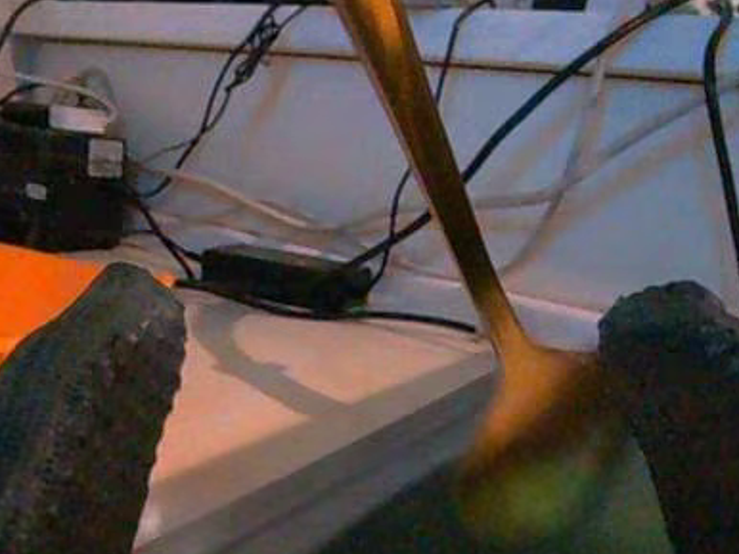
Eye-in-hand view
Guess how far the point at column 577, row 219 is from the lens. 20.2 in.
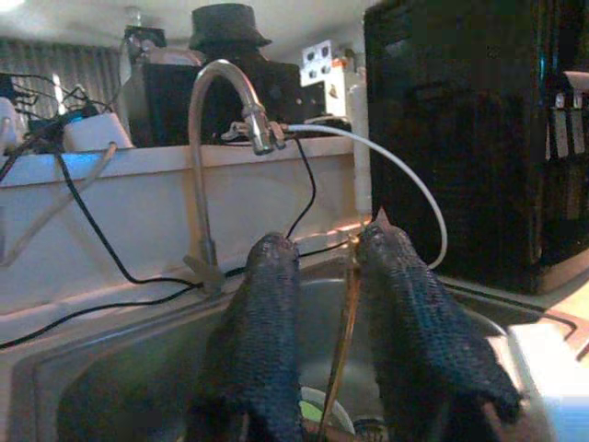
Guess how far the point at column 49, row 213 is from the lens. 18.2 in.
